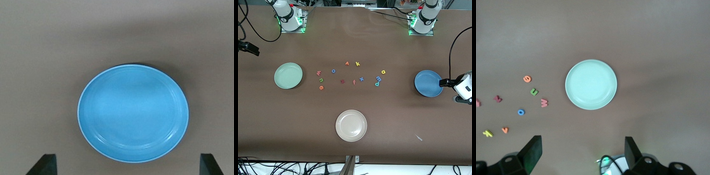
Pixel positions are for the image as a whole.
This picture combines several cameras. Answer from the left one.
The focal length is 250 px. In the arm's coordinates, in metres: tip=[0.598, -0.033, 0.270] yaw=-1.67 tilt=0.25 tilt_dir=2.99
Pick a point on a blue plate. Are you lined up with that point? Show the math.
Blue plate: at (133, 112)
Where the gripper would land: (140, 49)
Gap right in the image ≈ -0.015 m
Gap up in the image ≈ -0.118 m
Image right, in the arm's axes = (cos(yaw), sin(yaw)) = (cos(-1.67), sin(-1.67)) = (-0.099, -0.995)
Image up, in the arm's axes = (-sin(yaw), cos(yaw)) = (0.995, -0.099)
Move = gap right · image right + gap up · image up = -0.015 · (-0.099, -0.995) + (-0.118) · (0.995, -0.099) = (-0.116, 0.027) m
Target = tip + move = (0.598, -0.033) + (-0.116, 0.027) = (0.482, -0.006) m
Length of the move = √((-0.116)² + 0.027²) = 0.119 m
Lined up (within 0.02 m)? 0.119 ≥ 0.02, so no
